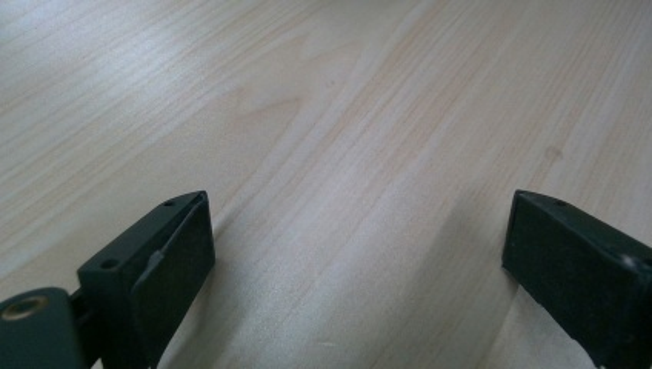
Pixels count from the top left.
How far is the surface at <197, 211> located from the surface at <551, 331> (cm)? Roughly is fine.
about 10 cm
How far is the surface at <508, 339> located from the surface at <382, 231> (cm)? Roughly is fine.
about 5 cm
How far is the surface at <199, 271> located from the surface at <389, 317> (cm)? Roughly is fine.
about 5 cm
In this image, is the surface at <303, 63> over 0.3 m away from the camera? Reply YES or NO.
NO
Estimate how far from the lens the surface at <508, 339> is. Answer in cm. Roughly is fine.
about 9 cm
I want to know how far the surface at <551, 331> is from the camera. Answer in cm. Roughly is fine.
about 9 cm
